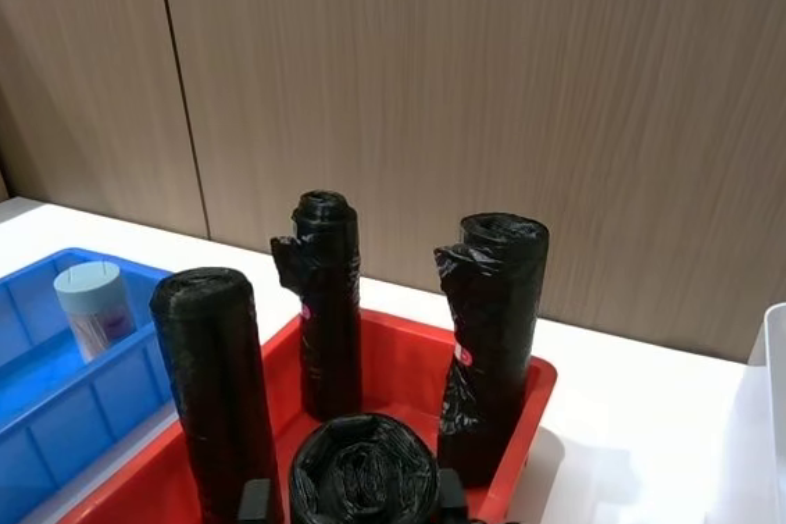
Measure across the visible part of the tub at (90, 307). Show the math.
Physical size ≈ 4.7 cm
Opposite edges: (68, 319), (126, 293)
Size in pixels = √((126 - 68)² + (319 - 293)²) = 64 px
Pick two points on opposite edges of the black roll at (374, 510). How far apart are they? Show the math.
Physical size ≈ 3.8 cm
Opposite edges: (292, 514), (435, 508)
Size in pixels = √((435 - 292)² + (514 - 508)²) = 143 px
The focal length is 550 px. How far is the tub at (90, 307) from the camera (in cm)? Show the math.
Distance from the camera = focal length · physical size / size in pixels = 550 · 4.7 / 64 = 40.4 cm
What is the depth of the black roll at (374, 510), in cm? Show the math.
Distance from the camera = focal length · physical size / size in pixels = 550 · 3.8 / 143 = 14.6 cm
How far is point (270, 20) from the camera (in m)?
0.49
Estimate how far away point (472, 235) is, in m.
0.28
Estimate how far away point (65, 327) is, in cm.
50.4
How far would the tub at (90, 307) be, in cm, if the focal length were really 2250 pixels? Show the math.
Distance from the camera = focal length · physical size / size in pixels = 2250 · 4.7 / 64 = 165.2 cm
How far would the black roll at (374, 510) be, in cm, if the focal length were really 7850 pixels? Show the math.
Distance from the camera = focal length · physical size / size in pixels = 7850 · 3.8 / 143 = 208.6 cm
